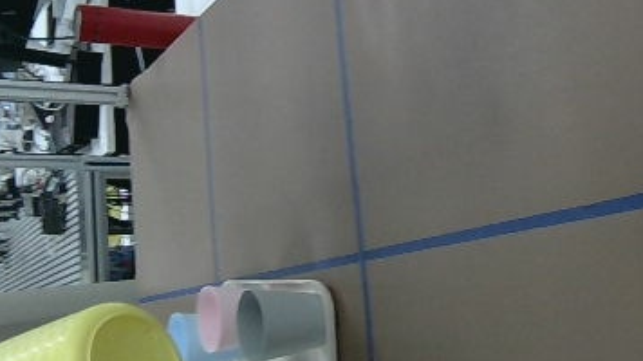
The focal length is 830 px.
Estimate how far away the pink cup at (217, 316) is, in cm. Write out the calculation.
Real size ≈ 7.5 cm
Edge pixels: (214, 351), (220, 285)
Apparent size = √((220 − 214)² + (351 − 285)²) = 66 px
Depth = focal length × real size / apparent size = 830 × 7.5 / 66 = 94.3 cm
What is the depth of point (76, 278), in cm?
212.6
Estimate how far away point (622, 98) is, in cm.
54.4
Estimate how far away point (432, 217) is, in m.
0.72
